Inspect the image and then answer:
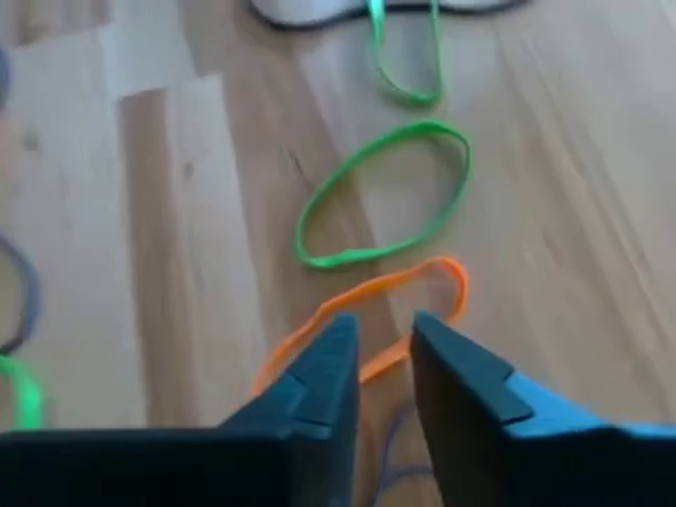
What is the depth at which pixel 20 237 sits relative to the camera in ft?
0.574

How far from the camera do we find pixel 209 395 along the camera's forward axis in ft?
0.499

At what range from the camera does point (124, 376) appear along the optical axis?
156mm

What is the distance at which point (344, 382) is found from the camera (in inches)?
2.76

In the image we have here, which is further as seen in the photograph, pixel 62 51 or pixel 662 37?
pixel 62 51

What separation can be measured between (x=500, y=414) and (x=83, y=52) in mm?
217

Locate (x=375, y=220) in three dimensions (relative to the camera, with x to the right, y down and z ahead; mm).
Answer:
(13, -12, 163)

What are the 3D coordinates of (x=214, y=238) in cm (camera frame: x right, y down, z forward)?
(-4.5, -0.5, 16.7)

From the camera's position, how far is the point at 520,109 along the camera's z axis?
0.558ft

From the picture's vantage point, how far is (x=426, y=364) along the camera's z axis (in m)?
0.089

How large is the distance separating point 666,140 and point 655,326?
2.68 inches

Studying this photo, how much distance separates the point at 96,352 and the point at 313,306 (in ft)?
0.253

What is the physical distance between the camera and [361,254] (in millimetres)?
159

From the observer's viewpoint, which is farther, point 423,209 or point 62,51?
point 62,51

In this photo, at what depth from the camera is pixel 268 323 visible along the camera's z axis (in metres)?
0.157

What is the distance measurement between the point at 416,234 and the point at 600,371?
0.073m

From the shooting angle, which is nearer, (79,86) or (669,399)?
(669,399)
